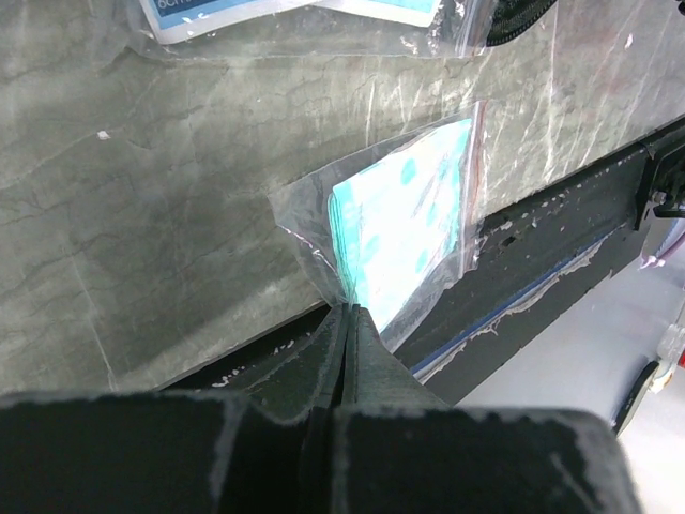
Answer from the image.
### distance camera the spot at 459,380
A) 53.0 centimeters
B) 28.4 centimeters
B)

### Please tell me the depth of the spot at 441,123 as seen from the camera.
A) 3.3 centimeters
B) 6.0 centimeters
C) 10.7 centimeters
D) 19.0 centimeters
D)

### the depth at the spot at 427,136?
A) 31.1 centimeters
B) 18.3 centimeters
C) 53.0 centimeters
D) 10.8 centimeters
B)

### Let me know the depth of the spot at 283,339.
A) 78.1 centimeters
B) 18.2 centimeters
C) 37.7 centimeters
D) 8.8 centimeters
B)

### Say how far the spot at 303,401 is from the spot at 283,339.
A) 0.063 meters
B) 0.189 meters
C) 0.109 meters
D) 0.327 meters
C)

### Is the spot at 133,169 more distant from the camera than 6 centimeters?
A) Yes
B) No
A)

